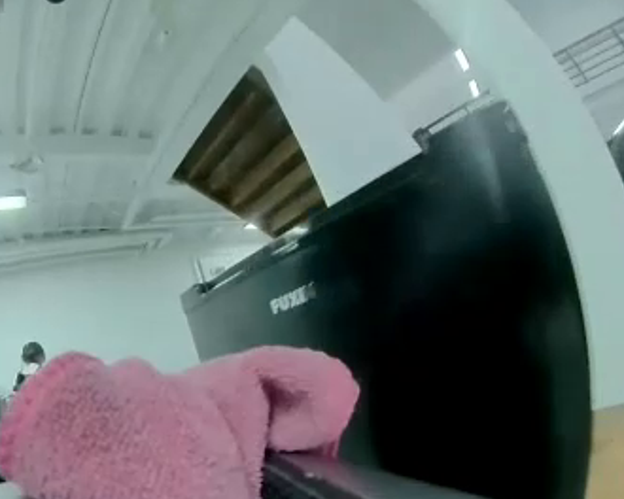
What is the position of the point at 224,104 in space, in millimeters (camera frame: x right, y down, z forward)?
(-643, -1208, 2220)

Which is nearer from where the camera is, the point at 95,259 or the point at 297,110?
the point at 297,110

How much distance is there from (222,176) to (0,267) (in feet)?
8.593

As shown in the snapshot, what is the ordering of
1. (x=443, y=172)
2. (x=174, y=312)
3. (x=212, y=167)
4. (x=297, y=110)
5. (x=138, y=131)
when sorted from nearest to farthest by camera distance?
(x=443, y=172)
(x=297, y=110)
(x=138, y=131)
(x=212, y=167)
(x=174, y=312)

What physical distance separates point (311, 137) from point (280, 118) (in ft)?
3.130

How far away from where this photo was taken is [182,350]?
3.243 meters

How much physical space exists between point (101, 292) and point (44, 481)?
3.620 metres

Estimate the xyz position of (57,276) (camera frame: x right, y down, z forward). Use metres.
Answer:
(-2.818, 0.199, 2.381)

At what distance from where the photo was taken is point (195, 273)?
3870 mm

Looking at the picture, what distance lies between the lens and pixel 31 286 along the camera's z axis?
6.889 ft

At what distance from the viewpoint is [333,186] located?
156.3cm

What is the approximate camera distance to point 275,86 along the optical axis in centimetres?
170.8

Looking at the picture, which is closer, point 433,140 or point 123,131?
point 433,140

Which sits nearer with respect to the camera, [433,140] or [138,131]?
[433,140]

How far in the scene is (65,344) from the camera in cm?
215.7

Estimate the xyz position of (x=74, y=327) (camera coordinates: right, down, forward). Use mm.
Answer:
(-2549, 794, 2313)

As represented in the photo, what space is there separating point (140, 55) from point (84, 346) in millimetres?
2868

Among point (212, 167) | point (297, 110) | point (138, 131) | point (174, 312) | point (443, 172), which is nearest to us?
point (443, 172)

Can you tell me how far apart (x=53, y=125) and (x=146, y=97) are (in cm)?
72.3

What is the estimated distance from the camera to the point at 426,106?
5797 mm

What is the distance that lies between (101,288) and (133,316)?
1.762 ft

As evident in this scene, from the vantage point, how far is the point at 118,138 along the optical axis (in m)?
1.952

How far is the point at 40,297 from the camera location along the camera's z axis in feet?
7.013
